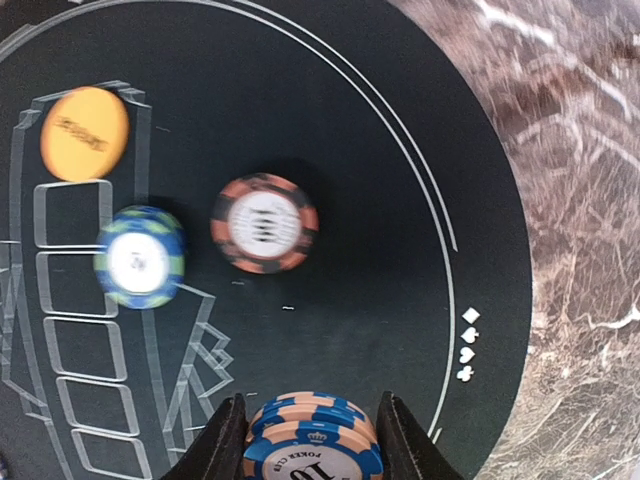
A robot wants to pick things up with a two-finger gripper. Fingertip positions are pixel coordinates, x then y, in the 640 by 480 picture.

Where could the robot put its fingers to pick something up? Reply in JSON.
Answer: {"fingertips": [[131, 184], [165, 325]]}

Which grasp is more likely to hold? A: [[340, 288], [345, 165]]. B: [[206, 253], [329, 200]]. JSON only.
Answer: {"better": "B", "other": "misses"}

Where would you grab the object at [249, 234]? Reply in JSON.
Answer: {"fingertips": [[266, 153], [268, 292]]}

